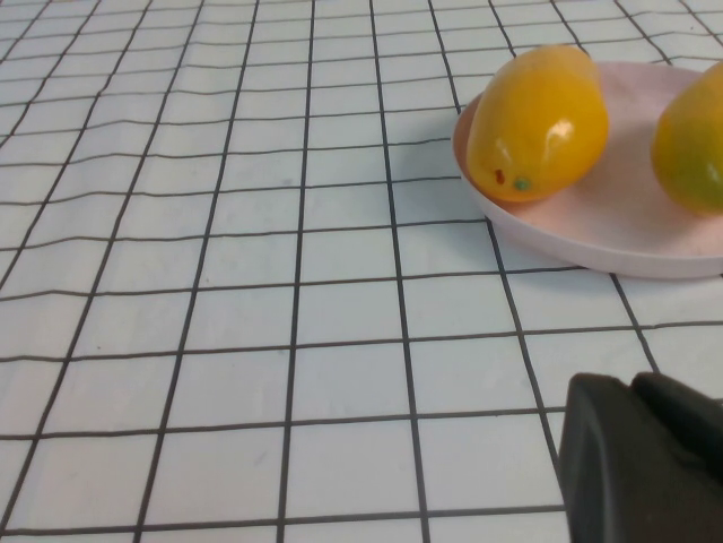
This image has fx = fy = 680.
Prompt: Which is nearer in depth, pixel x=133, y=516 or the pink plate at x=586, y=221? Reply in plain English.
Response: Pixel x=133, y=516 is closer.

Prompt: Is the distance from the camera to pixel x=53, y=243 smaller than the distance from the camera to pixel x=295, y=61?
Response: Yes

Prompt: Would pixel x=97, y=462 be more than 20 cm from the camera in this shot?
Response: Yes

